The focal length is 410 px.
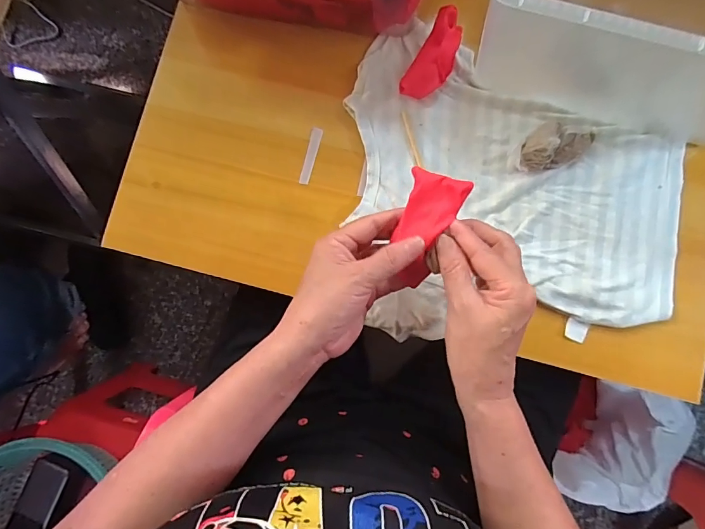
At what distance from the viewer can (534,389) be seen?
0.421 meters

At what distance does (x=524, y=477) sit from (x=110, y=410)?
657 mm

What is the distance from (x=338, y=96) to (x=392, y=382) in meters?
0.342

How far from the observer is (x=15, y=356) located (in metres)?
0.551

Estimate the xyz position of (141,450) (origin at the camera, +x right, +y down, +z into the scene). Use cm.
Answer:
(-16.0, 14.1, 30.8)

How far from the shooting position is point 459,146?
0.411 metres

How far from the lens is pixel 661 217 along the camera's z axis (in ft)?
1.307

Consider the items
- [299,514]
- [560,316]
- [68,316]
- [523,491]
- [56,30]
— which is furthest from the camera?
[56,30]

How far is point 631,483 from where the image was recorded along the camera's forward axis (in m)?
0.610

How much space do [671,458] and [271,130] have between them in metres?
0.748

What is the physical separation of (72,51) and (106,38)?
8.7 cm

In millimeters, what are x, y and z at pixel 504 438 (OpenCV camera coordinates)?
(111, 126, 295)

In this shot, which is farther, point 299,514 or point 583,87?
point 583,87

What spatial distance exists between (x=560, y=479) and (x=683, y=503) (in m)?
0.197

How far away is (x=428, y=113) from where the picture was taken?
41.5cm

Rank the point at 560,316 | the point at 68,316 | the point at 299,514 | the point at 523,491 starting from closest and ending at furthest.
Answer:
1. the point at 299,514
2. the point at 523,491
3. the point at 560,316
4. the point at 68,316

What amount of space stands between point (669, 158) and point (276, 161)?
396 mm

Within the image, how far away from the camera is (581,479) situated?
0.612 meters

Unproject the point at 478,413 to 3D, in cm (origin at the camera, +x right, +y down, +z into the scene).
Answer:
(9.2, 10.9, 29.6)

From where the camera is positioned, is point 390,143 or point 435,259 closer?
point 435,259

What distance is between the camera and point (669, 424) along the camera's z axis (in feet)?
2.076

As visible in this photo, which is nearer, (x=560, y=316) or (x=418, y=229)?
(x=418, y=229)

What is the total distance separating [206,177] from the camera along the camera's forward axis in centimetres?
41.8
